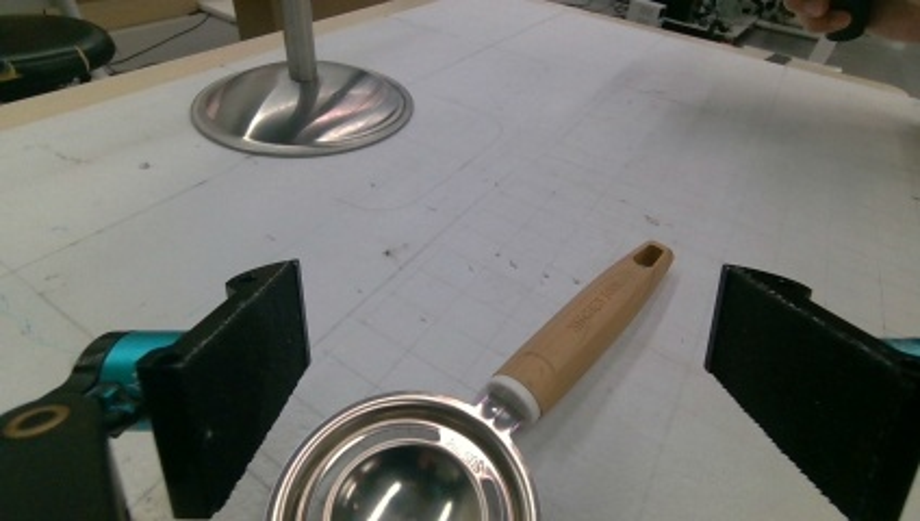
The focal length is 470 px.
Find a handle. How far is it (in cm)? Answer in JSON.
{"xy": [591, 320], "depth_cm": 17.5}
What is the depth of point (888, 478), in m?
0.06
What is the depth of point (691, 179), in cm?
30.1
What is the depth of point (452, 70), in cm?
40.6
